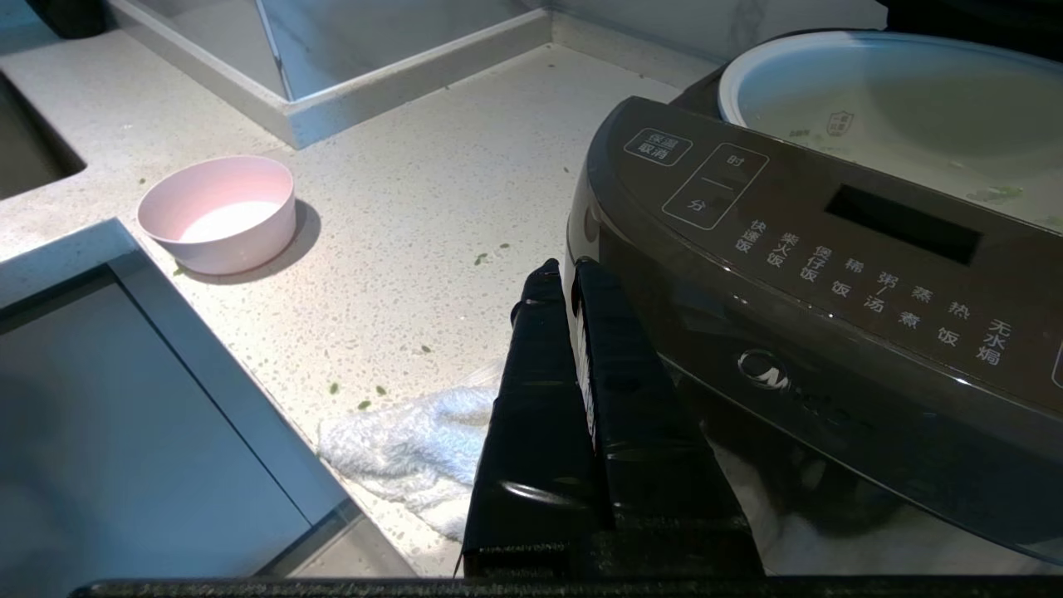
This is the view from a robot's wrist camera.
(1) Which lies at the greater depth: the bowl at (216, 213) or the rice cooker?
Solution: bowl
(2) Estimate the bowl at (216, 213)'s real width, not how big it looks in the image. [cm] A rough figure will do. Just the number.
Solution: 11
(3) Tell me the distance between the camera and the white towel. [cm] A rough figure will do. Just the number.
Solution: 30
